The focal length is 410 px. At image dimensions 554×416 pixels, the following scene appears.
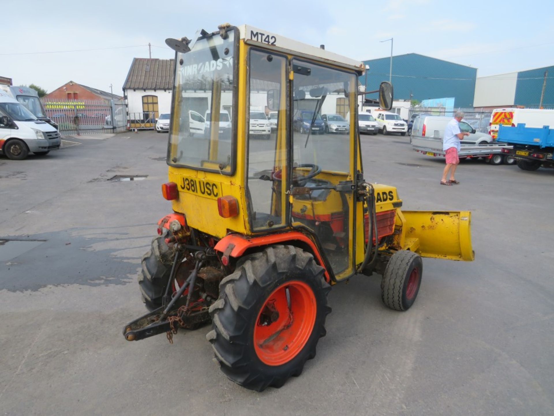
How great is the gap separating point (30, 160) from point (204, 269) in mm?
13937

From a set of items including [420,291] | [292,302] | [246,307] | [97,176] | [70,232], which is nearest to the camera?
[246,307]

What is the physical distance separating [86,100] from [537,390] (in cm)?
3101

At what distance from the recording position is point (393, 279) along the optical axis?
12.8ft

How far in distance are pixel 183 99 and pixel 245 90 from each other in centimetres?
87

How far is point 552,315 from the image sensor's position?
13.4ft

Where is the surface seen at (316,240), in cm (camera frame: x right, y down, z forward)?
(31, 26, 323)

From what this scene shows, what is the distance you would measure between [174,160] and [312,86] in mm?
1274

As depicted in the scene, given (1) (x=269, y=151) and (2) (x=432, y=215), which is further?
(2) (x=432, y=215)

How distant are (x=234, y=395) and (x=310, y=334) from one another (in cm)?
68

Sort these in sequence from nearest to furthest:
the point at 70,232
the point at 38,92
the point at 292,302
the point at 292,302 → the point at 70,232 → the point at 38,92

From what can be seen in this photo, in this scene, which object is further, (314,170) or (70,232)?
(70,232)

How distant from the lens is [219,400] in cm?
279

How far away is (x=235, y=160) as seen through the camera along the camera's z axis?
272 cm

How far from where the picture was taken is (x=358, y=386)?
2.97 meters

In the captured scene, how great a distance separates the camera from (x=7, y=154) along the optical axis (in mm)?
14406

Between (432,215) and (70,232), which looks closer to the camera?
(432,215)

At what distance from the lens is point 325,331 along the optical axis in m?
3.23

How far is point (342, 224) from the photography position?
3.60 m

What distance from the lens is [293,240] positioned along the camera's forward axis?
3189 mm

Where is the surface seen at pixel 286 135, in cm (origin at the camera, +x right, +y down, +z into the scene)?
(7, -53, 297)

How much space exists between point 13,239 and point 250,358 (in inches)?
200

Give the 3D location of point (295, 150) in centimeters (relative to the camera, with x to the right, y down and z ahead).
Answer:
(14, -44, 316)
